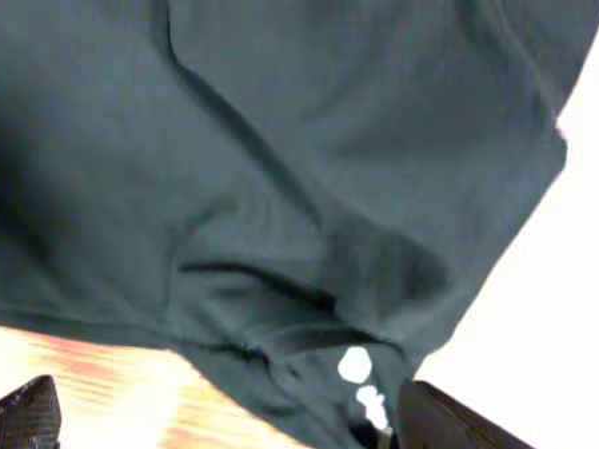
Compute the depth of the black garment at pixel (228, 182) in camera coordinates.
A. 152mm
B. 230mm
Answer:
B
Report the horizontal and vertical correction that brings the gripper in line with the black garment at pixel (228, 182).
Answer:
left 5mm, up 3mm
